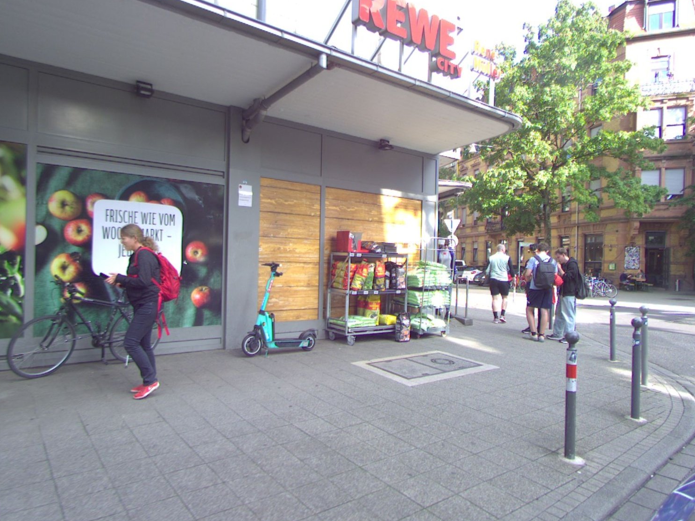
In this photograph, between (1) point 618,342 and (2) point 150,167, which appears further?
(1) point 618,342

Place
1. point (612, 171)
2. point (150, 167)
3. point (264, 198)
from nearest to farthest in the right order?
point (150, 167), point (264, 198), point (612, 171)

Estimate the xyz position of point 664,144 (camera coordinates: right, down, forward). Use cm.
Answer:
(1724, -610, 2660)

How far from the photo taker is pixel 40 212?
511 centimetres

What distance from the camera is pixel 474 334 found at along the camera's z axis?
347 inches

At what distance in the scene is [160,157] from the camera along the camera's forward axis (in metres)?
5.95

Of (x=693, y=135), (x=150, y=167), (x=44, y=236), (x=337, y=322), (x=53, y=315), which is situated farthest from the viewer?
(x=693, y=135)

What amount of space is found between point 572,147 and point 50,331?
96.2ft

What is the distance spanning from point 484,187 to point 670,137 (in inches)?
436

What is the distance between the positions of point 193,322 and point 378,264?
3.05m

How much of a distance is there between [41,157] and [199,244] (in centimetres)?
211

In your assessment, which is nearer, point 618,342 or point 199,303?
point 199,303

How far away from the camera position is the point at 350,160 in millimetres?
8015

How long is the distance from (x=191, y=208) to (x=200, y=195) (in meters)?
0.21

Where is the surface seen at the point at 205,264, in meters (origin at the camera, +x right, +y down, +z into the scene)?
(-2.00, 0.06, 6.36)

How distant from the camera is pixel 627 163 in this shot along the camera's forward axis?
102ft

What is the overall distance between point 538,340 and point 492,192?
24217 mm

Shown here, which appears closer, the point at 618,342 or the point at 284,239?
the point at 284,239

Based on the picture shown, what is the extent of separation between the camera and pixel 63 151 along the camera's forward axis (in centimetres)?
529

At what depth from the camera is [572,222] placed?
35.6 m

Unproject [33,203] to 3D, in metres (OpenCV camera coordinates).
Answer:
(-3.59, -0.63, 5.06)

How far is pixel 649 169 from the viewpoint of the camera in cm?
3009

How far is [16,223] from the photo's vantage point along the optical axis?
16.3ft
